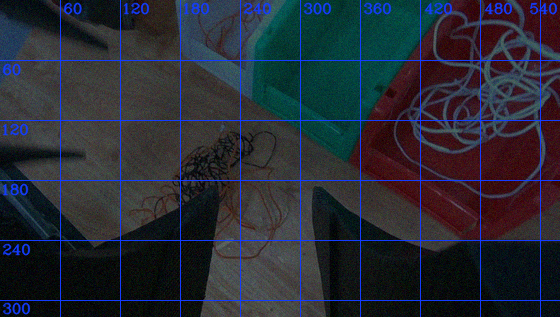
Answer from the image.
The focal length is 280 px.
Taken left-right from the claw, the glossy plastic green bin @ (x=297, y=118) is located 2.5cm right.
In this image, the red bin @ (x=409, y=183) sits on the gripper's right.
